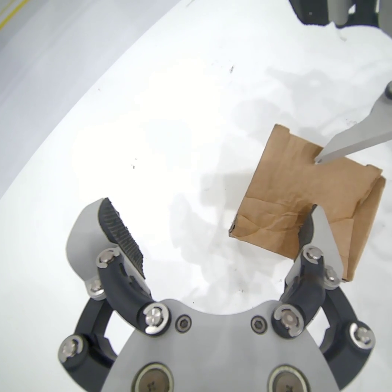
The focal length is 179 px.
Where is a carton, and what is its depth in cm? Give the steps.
Pixel: (301, 186)
Edges: (251, 179), (372, 226)
Size in pixels = sqrt((372 - 251)**2 + (226 - 179)**2) = 130 px
True size ~ 8.7 cm
Depth = focal length * true size / size in pixels = 179 * 8.7 / 130 = 12.0 cm
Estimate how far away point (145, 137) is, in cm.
22.0
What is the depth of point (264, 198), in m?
0.120
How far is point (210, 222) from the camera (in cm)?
20.0
